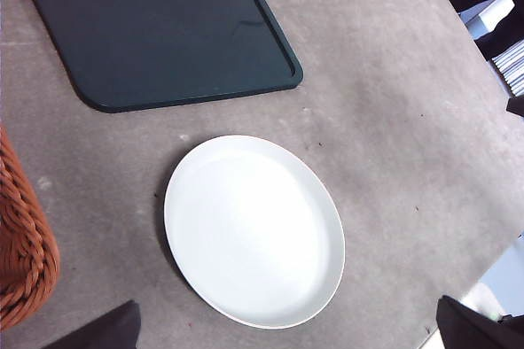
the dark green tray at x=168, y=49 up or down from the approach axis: Up.
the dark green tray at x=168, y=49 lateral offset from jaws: 12.2 cm left.
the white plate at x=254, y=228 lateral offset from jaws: 3.5 cm left.
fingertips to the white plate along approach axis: 24.5 cm.
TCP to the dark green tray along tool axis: 33.0 cm.
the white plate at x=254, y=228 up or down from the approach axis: Down.
